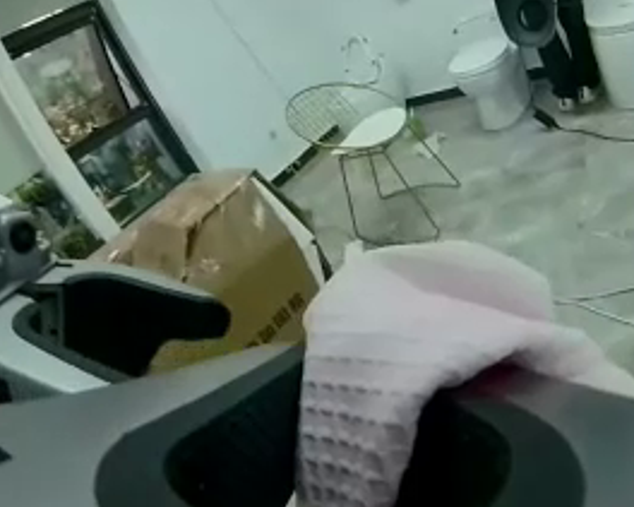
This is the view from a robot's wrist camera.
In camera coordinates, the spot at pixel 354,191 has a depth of 2.26m.
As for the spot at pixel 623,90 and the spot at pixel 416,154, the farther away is the spot at pixel 416,154.
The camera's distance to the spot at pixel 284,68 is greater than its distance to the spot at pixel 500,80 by 1.14m.
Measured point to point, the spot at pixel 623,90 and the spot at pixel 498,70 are 0.67m apart.
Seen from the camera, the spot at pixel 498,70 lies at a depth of 1.65m.
